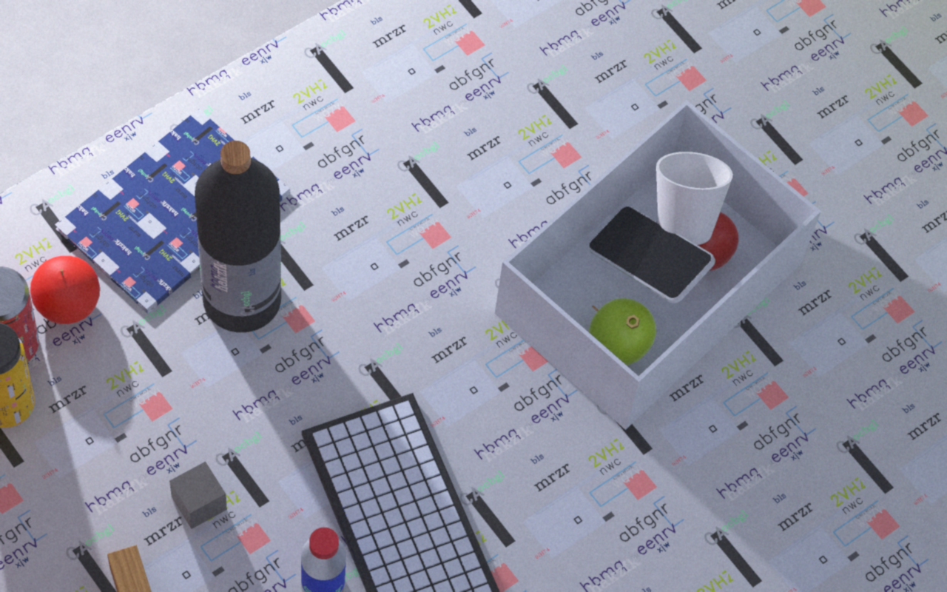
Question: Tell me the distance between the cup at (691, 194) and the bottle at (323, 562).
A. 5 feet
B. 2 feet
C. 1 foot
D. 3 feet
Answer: B

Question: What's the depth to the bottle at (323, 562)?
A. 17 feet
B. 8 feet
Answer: B

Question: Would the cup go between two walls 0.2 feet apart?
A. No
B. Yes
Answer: A

